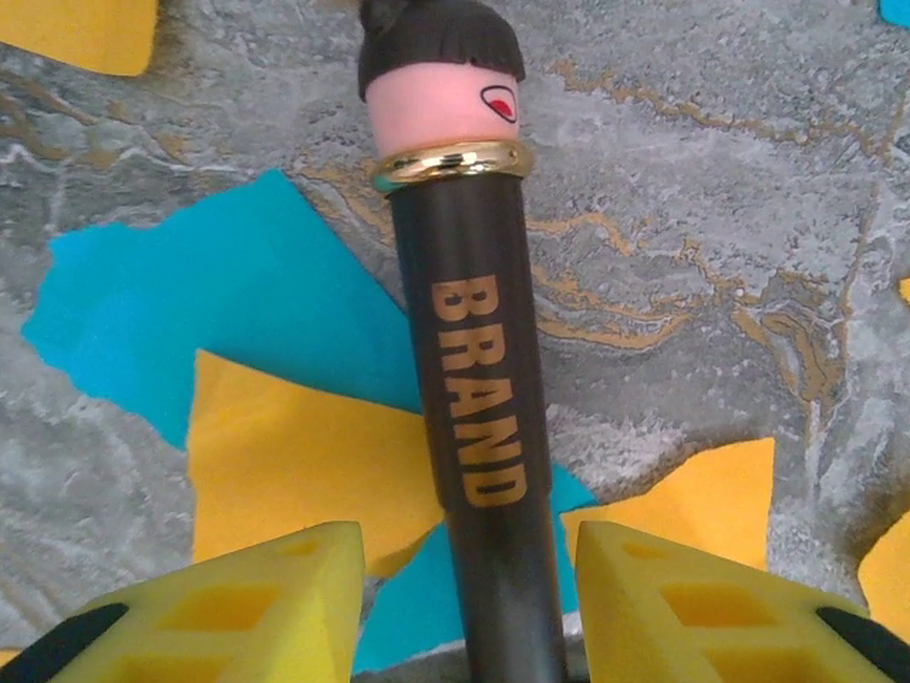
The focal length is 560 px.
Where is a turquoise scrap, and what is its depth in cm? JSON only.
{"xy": [245, 278], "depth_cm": 11.6}
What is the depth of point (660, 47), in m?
0.12
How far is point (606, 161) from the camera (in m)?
0.12
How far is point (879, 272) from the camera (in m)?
0.12
